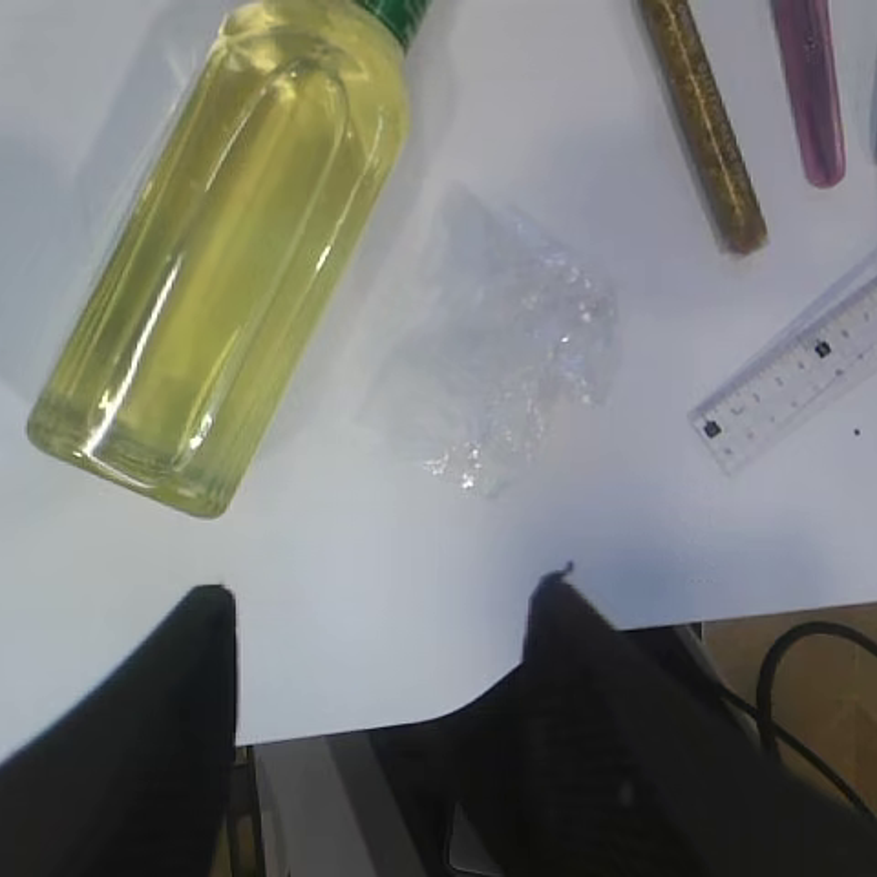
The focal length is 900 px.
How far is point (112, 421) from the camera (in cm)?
23.9
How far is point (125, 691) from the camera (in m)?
0.089
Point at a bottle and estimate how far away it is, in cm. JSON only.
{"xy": [258, 196], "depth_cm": 24.2}
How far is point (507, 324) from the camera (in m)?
0.315
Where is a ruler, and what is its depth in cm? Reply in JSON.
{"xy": [843, 342], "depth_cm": 33.7}
